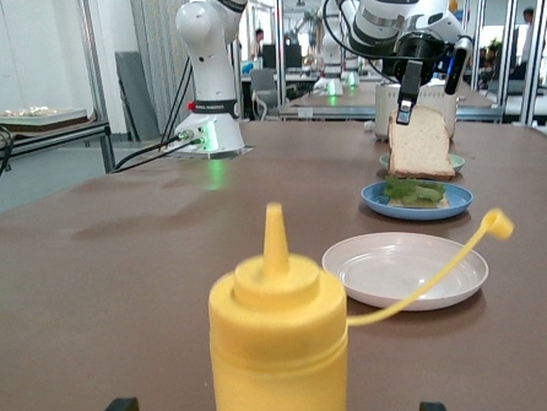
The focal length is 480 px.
Compute the depth of pixel (43, 339) in camera coordinates. A rough figure will do. -> I'd estimate 488mm.
The bottle seen at (280, 396) and pixel (134, 264): distance? A rough figure will do. -> ~507mm
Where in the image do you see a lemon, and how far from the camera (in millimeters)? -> I can't answer that: there isn't a lemon in the photo.
Measure how much further back pixel (201, 65) is relative to pixel (139, 322). A rough figure will do. -> Estimated 809mm.
